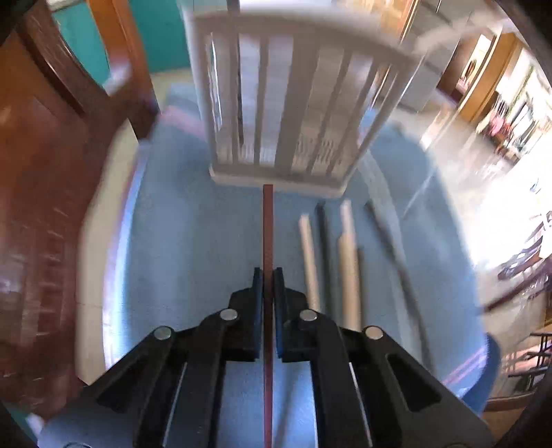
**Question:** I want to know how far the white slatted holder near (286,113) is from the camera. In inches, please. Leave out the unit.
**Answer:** 5.0

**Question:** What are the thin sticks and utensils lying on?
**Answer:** A blue surface.

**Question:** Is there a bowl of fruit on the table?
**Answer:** No, there is no bowl of fruit on the table.

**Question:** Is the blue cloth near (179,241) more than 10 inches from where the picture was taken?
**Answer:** No

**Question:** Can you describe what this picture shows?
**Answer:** A black gripper reaches over a blue surface where several thin sticks or utensils lie near a pale slatted container, with dark carved wood at the left.

